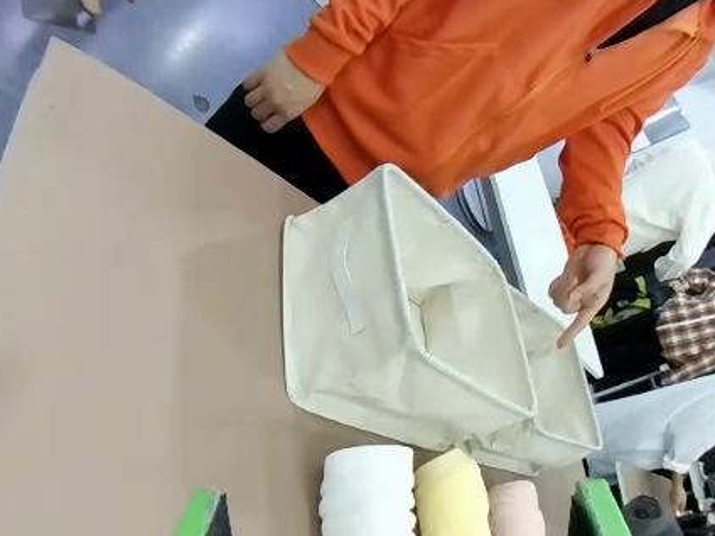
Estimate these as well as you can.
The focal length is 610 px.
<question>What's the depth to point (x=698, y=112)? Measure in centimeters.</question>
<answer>about 423.3 cm</answer>
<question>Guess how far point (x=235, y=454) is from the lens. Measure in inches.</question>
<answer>about 18.3 in</answer>
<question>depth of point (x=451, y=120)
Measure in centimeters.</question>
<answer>about 70.4 cm</answer>
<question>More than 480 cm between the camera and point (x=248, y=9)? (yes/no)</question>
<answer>no</answer>
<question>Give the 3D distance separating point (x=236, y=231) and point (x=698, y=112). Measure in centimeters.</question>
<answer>about 476.8 cm</answer>
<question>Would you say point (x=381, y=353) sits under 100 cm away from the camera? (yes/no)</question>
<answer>yes</answer>
